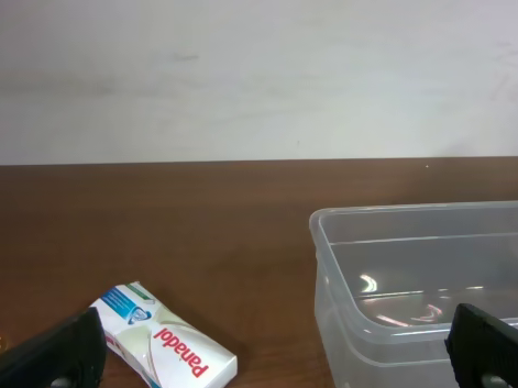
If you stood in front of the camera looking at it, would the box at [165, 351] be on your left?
no
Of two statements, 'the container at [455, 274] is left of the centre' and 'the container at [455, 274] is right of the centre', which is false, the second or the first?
the first
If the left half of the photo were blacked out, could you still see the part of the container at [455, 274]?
yes
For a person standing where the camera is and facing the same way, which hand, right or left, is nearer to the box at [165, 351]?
left
